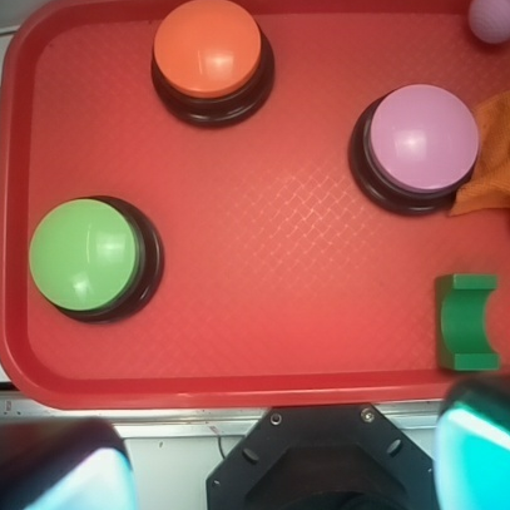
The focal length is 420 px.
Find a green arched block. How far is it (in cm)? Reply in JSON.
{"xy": [465, 320], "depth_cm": 27.1}
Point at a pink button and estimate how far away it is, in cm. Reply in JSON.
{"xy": [421, 138], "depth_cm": 25.5}
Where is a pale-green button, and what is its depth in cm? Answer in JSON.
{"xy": [85, 255], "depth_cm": 25.2}
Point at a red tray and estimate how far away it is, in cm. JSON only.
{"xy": [286, 266], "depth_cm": 28.6}
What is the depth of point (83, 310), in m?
0.255
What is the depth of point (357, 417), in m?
0.262
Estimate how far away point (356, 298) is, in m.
0.286
